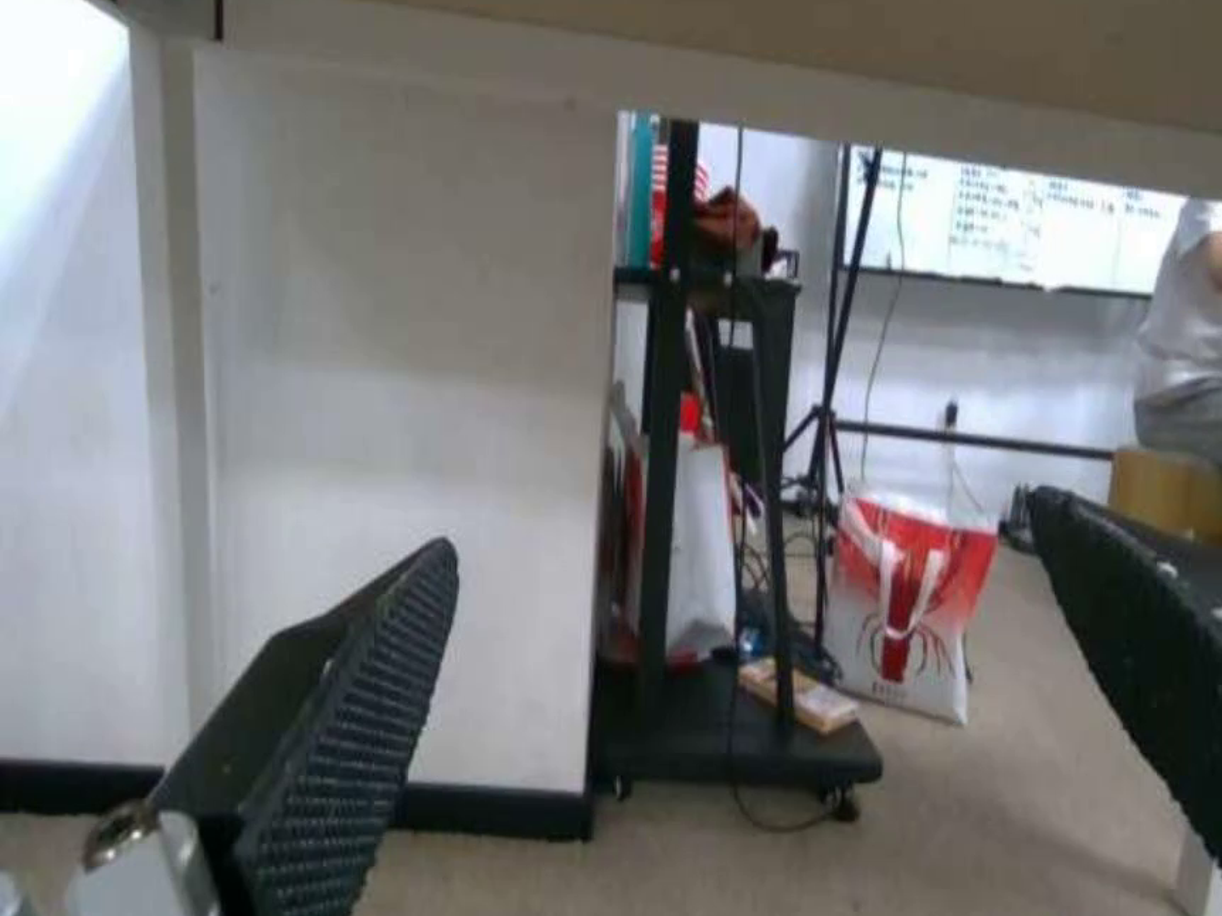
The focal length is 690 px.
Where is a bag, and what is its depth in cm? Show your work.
Position in the image: (909, 570)
Opposite edges: (830, 591), (971, 615)
Apparent size = √((971 - 830)² + (615 - 591)²) = 143 px
Actual size ≈ 26.2 cm
Distance from the camera = focal length · actual size / apparent size = 690 · 26.2 / 143 = 126.4 cm
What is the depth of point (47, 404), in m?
0.762
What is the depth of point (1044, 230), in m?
2.597
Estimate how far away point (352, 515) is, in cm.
80.5
